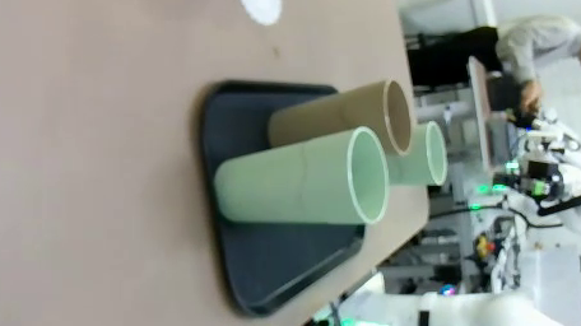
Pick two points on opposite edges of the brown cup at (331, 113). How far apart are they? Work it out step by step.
True span ≈ 15.8 cm
Opposite edges: (280, 110), (411, 118)
Span in pixels = √((411 − 280)² + (118 − 110)²) = 131 px
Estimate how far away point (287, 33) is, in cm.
62.3
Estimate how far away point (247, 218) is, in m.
0.463
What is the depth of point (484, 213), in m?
2.339
